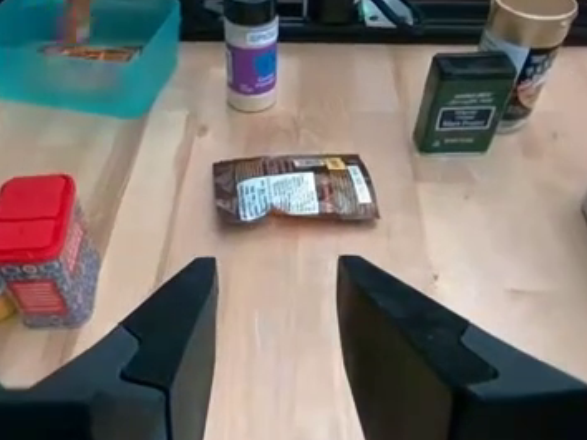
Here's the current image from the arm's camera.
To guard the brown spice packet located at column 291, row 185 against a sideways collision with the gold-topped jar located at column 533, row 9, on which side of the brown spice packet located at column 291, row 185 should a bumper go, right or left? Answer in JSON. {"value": "right"}
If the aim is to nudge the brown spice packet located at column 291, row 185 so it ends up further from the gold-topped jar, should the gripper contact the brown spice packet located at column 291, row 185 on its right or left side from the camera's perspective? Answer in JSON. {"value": "right"}
